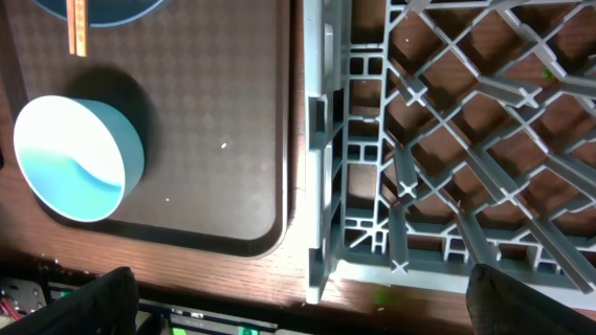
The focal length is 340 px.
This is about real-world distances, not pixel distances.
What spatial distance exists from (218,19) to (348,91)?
12.3 cm

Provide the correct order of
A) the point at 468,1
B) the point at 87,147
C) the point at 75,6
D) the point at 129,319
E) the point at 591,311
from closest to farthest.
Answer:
1. the point at 129,319
2. the point at 468,1
3. the point at 75,6
4. the point at 591,311
5. the point at 87,147

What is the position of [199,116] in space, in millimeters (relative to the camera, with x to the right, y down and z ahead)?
(-90, -47, 311)

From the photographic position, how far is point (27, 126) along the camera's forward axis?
1.011 feet

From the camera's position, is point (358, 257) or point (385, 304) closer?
point (358, 257)

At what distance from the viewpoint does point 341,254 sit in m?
0.30

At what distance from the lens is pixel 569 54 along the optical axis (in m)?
0.23

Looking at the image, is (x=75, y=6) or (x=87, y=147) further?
(x=87, y=147)

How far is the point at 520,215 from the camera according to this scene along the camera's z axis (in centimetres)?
27.1

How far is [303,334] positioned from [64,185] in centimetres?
28.6

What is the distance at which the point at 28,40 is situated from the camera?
1.075ft

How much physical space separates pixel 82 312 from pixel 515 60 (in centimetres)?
26.4

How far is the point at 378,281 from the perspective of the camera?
29.3 cm

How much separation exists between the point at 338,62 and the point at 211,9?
0.431ft

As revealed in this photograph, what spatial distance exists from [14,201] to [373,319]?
0.45 metres

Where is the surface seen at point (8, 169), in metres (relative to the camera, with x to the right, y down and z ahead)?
(-0.342, 0.002, 0.394)

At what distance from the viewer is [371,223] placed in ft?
0.96

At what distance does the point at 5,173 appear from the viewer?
39.7cm

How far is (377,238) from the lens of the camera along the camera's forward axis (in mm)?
296

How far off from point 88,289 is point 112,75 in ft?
0.98

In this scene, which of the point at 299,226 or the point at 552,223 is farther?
the point at 299,226

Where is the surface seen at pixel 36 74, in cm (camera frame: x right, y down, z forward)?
(-26.5, -9.4, 33.8)

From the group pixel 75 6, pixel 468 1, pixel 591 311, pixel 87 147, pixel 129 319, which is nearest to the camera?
pixel 129 319
